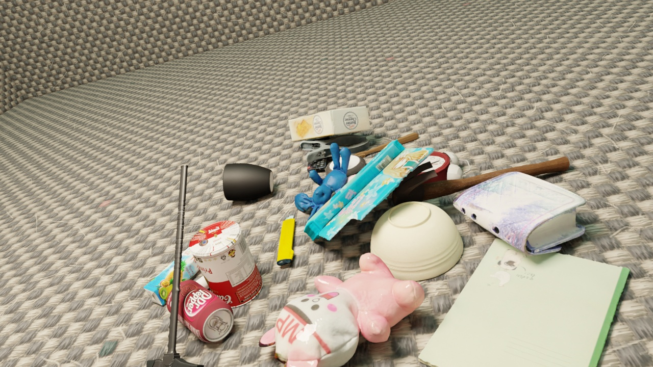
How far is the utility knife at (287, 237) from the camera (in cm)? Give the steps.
Edges: (289, 216), (284, 265)
Physical size parallel to the image plane ≈ 9.3 cm
Apparent size = √((289 - 284)² + (265 - 216)²) = 49 px
Focal length ≈ 470 px
Depth = focal length · physical size / apparent size = 470 · 9.3 / 49 = 89.2 cm
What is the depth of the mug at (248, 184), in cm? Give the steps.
Edges: (222, 182), (273, 182)
Physical size parallel to the image plane ≈ 11.5 cm
Apparent size = 273 - 222 = 51 px
Depth = focal length · physical size / apparent size = 470 · 11.5 / 51 = 106.0 cm
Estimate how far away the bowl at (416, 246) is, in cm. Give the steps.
Edges: (370, 242), (463, 242)
Physical size parallel to the image plane ≈ 14.9 cm
Apparent size = 463 - 370 = 93 px
Depth = focal length · physical size / apparent size = 470 · 14.9 / 93 = 75.3 cm
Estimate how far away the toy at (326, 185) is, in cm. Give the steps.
Edges: (349, 149), (299, 210)
Physical size parallel to the image plane ≈ 15.8 cm
Apparent size = √((349 - 299)² + (210 - 149)²) = 79 px
Depth = focal length · physical size / apparent size = 470 · 15.8 / 79 = 94.0 cm
